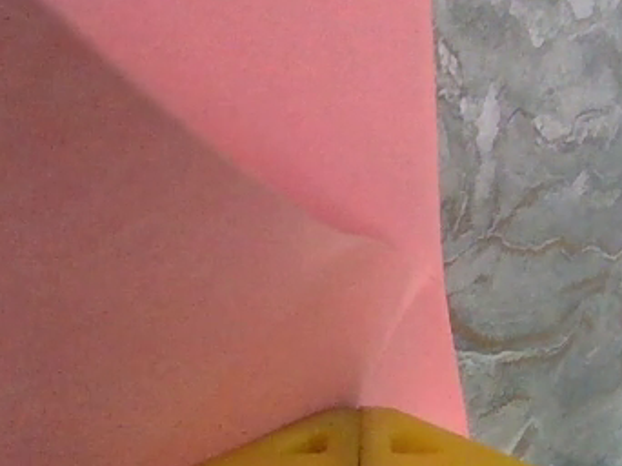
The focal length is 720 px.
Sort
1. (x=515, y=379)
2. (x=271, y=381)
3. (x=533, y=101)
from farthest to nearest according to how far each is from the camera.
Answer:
(x=515, y=379) → (x=533, y=101) → (x=271, y=381)

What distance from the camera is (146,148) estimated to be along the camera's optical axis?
6.3 cm

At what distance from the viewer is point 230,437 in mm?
80

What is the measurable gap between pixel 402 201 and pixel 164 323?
0.035 metres

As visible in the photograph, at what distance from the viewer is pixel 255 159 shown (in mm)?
72

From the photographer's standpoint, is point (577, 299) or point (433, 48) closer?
point (433, 48)

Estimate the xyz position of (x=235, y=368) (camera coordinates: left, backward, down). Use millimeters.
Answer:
(8, -78, 14)

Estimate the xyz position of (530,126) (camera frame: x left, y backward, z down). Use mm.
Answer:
(-35, -110, -17)

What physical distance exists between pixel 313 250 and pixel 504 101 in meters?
0.042

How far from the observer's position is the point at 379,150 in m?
0.085

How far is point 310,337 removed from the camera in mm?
84

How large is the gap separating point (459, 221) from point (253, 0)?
50 mm

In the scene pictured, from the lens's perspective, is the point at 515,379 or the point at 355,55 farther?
the point at 515,379

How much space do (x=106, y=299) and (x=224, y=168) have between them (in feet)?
0.054

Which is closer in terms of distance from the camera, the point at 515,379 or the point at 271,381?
the point at 271,381

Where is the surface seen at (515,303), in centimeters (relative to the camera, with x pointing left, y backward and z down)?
(-3.5, -12.2, 1.2)

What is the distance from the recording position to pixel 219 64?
6.6cm

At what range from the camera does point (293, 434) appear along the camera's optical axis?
0.276 ft

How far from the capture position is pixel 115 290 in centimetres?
6.5

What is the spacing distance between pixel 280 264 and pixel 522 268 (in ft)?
0.190

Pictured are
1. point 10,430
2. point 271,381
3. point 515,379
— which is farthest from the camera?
point 515,379

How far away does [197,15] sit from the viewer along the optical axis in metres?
0.063
